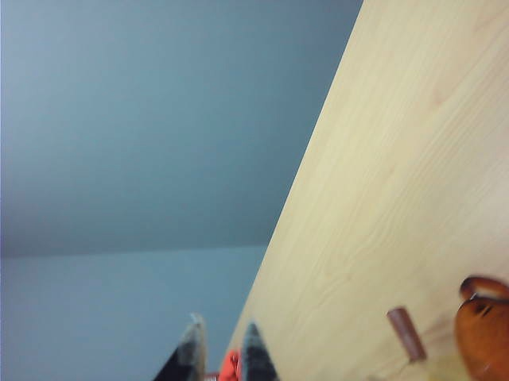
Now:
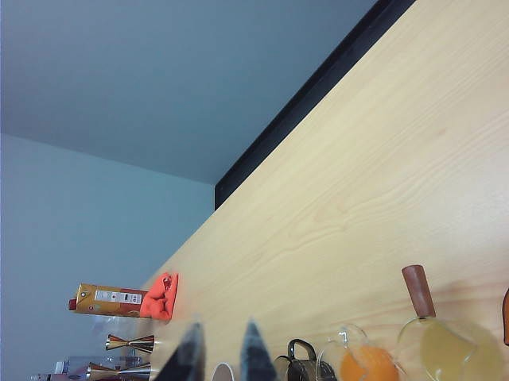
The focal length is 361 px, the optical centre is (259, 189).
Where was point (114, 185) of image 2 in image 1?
[178, 272]
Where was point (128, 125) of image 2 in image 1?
[175, 214]
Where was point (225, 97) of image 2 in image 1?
[252, 162]
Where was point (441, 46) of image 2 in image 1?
[371, 90]
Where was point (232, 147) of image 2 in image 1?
[274, 203]
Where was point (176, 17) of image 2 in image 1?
[187, 112]
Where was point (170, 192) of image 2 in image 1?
[230, 263]
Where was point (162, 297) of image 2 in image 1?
[234, 376]
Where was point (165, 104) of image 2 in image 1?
[201, 186]
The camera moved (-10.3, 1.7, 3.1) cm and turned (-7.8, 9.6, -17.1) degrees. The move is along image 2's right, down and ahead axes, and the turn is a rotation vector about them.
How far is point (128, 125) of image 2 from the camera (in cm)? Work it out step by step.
In image 1: (175, 214)
Lens distortion: small
With the camera's turn undone = (175, 214) rotated by (7.8, -9.6, 17.1) degrees = (112, 129)
Shift in x = 112 − 128 = -16 px
Pixels from centre = 112 − 259 = -147 px
Depth = (focal length × move right − pixels from centre × move ahead) ÷ shift = (361 × (-10.3) − (-147) × 3.1) ÷ (-16) = (-3718.3 − (-455.7)) ÷ (-16) = -3262.6 ÷ (-16) = 203.9 cm
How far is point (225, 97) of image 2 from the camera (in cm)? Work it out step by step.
In image 1: (252, 162)
Lens distortion: small
With the camera's turn undone = (252, 162) rotated by (7.8, -9.6, 17.1) degrees = (207, 101)
Shift in x = 207 − 225 = -18 px
Pixels from centre = 207 − 259 = -52 px
Depth = (focal length × move right − pixels from centre × move ahead) ÷ shift = (361 × (-10.3) − (-52) × 3.1) ÷ (-18) = (-3718.3 − (-161.2)) ÷ (-18) = -3557.1 ÷ (-18) = 197.6 cm
